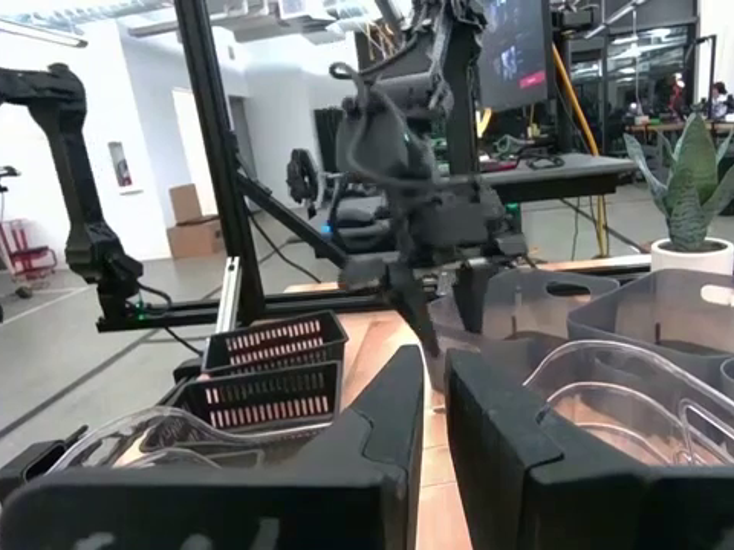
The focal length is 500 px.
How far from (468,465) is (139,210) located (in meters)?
5.601

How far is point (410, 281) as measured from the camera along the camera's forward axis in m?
0.444

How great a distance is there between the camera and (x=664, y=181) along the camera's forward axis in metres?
0.672

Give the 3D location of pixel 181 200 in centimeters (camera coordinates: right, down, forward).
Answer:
(-189.6, -75.9, 519.1)

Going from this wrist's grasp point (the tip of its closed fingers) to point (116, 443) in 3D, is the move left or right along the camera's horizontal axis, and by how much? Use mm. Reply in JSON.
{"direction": "left", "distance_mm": 226}

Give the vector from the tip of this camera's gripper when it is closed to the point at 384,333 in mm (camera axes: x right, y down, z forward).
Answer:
(9, 63, 586)

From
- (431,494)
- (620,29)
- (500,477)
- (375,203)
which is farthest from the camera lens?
(620,29)

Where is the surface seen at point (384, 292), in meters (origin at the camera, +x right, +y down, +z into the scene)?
(0.017, 0.016, 0.457)

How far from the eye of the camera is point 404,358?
3.69 inches

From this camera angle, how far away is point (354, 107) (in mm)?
410

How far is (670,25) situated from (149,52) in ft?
16.002

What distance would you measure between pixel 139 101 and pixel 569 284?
5229 mm

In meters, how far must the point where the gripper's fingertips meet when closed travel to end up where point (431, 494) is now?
0.297

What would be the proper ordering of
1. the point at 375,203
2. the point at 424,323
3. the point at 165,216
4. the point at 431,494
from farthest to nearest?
the point at 165,216, the point at 375,203, the point at 424,323, the point at 431,494

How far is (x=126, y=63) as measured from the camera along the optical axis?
15.655ft

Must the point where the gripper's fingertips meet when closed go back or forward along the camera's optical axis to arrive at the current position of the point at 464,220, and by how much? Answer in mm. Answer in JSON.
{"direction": "forward", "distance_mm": 307}

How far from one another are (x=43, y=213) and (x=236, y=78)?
2172 mm

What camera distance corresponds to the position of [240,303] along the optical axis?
812mm

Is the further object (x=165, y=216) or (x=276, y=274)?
(x=165, y=216)

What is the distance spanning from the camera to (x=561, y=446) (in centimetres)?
6.2

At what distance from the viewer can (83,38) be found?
468.8 cm

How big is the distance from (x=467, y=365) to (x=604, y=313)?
0.453 m

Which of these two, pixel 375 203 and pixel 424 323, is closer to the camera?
pixel 424 323

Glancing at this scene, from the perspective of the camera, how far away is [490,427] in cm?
7.6

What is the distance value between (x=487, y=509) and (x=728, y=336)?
0.555m

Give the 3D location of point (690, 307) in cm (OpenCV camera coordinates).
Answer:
(35.4, 3.6, 52.2)
